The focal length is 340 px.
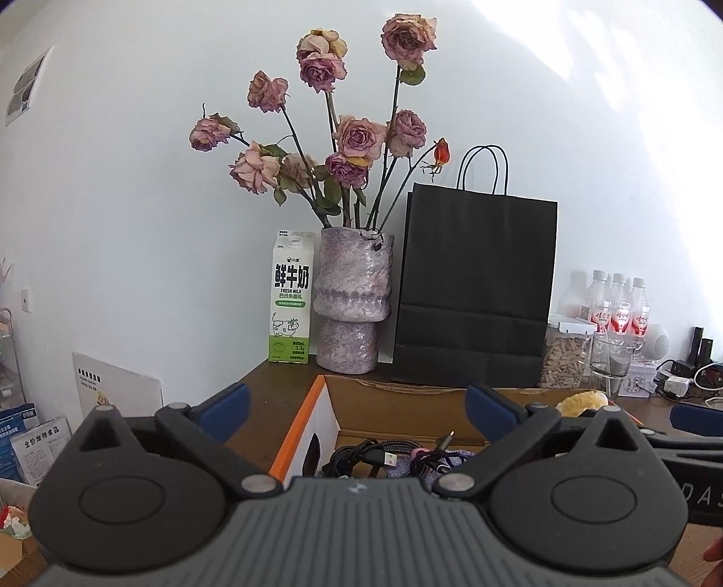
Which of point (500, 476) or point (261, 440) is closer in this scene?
point (500, 476)

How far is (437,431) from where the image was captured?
354 millimetres

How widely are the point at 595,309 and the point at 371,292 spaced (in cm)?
45.1

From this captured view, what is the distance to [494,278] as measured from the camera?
1.698 feet

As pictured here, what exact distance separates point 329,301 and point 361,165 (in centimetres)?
22.4

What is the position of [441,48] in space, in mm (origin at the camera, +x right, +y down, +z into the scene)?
(177, -546, 559)

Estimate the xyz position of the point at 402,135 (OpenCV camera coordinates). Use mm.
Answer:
(63, -237, 437)

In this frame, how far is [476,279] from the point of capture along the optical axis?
523mm

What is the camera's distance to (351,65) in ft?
1.933

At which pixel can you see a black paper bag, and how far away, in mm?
(475,293), 524 mm

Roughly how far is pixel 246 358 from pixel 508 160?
69.0cm

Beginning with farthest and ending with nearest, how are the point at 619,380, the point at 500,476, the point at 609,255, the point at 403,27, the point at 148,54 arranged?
the point at 148,54 → the point at 609,255 → the point at 619,380 → the point at 403,27 → the point at 500,476

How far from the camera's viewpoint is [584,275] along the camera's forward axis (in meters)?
0.589

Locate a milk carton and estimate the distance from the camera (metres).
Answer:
(292, 298), 0.577 metres

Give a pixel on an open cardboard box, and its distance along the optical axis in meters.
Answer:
(433, 397), 0.348 meters

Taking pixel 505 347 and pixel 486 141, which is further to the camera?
pixel 486 141

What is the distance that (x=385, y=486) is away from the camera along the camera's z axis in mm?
58

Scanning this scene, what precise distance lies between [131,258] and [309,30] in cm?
70.7

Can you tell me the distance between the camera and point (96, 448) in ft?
0.216

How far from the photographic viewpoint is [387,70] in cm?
58.3
